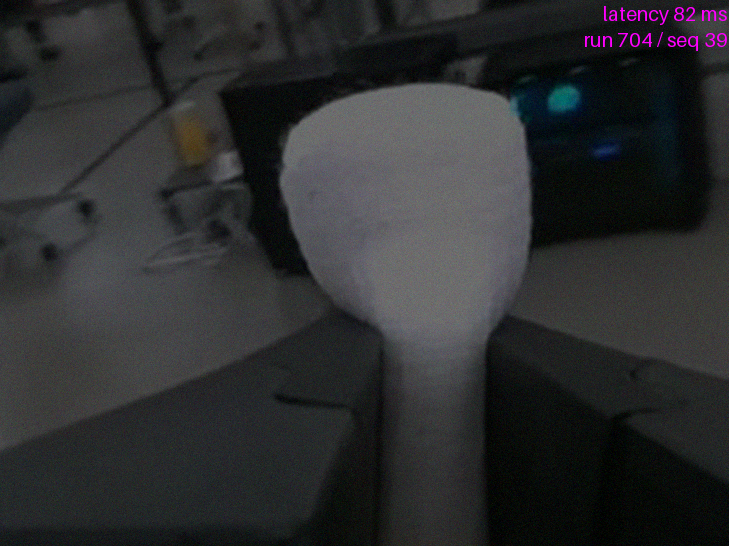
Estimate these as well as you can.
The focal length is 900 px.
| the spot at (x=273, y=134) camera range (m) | 2.27 |
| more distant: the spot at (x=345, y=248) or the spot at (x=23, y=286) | spot at (x=23, y=286) |
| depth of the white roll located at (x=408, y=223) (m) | 0.10 |
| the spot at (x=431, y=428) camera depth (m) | 0.09 |
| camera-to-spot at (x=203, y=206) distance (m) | 3.01 |
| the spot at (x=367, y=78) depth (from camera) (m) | 2.06 |
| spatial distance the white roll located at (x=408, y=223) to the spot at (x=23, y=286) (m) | 3.07 |
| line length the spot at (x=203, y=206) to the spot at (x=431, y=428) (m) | 2.98 |
